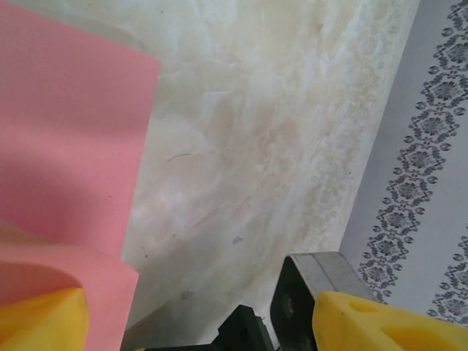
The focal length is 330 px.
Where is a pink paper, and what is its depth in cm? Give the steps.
Position in the image: (45, 101)
Opposite edges: (4, 219), (56, 22)
Size in the image = √((56 − 4)² + (219 − 22)²) = 204 px
Real size ≈ 5.3 cm
Distance from the camera = focal length × real size ÷ size in the image = 330 × 5.3 ÷ 204 = 8.6 cm
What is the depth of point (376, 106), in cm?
46.0
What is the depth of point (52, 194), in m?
0.093
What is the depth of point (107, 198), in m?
0.111
